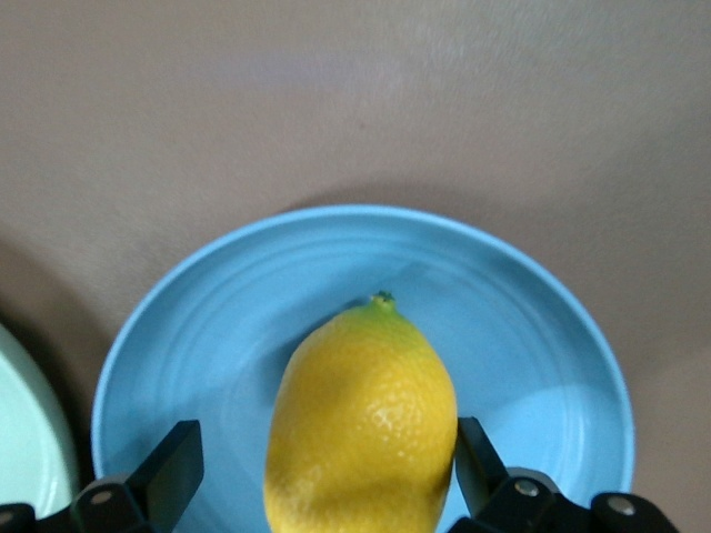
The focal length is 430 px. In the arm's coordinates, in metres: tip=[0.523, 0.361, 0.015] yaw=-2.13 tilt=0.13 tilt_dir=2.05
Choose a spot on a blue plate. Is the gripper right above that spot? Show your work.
Blue plate: pixel (534, 333)
Going straight down, the gripper lands at: (329, 424)
Error right in the picture ≈ 0.076 m
Error up in the picture ≈ 0.036 m
Picture right, in the arm's axes = (cos(yaw), sin(yaw)) = (cos(-2.13), sin(-2.13)) = (-0.531, -0.848)
Picture up, in the arm's axes = (-sin(yaw), cos(yaw)) = (0.848, -0.531)
Move = error right * picture right + error up * picture up = 0.076 * (-0.531, -0.848) + 0.036 * (0.848, -0.531) = (-0.010, -0.084) m
Target = tip + move = (0.523, 0.361) + (-0.010, -0.084) = (0.513, 0.277) m
Length of the move = sqrt((-0.010)^2 + (-0.084)^2) = 0.085 m
Lined up (within 0.02 m)? 0.085 >= 0.02, so no
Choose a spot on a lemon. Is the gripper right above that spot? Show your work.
Lemon: pixel (361, 422)
Going straight down, the gripper lands at: (329, 424)
Error right in the picture ≈ 0.015 m
Error up in the picture ≈ 0.026 m
Picture right, in the arm's axes = (cos(yaw), sin(yaw)) = (cos(-2.13), sin(-2.13)) = (-0.531, -0.848)
Picture up, in the arm's axes = (-sin(yaw), cos(yaw)) = (0.848, -0.531)
Move = error right * picture right + error up * picture up = 0.015 * (-0.531, -0.848) + 0.026 * (0.848, -0.531) = (0.014, -0.027) m
Target = tip + move = (0.523, 0.361) + (0.014, -0.027) = (0.537, 0.334) m
Length of the move = sqrt(0.014^2 + (-0.027)^2) = 0.030 m
Lined up (within 0.02 m)? 0.030 >= 0.02, so no
